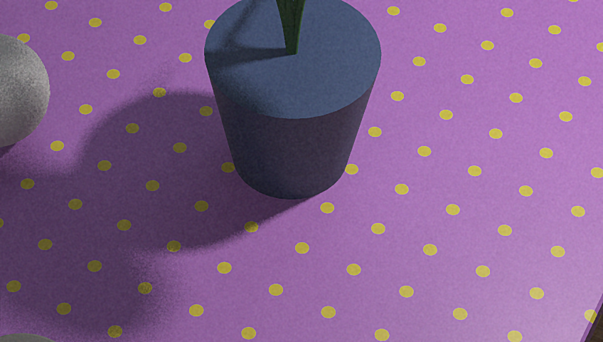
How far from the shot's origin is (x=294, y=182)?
0.96 metres

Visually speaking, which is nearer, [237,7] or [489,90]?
[237,7]

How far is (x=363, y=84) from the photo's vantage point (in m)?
0.91

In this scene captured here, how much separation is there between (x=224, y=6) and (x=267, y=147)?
174 mm

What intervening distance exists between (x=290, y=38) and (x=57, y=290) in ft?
0.62

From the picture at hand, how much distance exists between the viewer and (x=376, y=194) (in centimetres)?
97.8

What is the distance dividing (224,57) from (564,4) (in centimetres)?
26.6

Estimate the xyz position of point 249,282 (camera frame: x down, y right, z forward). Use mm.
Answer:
(62, -29, 936)

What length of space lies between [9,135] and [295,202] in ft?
0.55

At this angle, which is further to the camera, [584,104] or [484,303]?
[584,104]

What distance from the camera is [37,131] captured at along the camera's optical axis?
3.288 feet

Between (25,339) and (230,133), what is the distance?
0.20 meters

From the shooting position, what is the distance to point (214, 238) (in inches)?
37.60

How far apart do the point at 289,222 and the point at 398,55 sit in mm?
148

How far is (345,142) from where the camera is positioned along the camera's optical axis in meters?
0.94

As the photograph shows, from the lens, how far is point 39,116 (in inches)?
38.20

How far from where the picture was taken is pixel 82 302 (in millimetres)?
925

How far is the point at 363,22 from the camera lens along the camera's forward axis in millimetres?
942

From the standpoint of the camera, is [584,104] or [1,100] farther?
[584,104]

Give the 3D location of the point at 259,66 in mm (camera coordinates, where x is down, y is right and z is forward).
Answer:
(-57, -23, 919)

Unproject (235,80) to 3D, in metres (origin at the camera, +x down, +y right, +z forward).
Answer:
(-0.049, -0.036, 0.913)
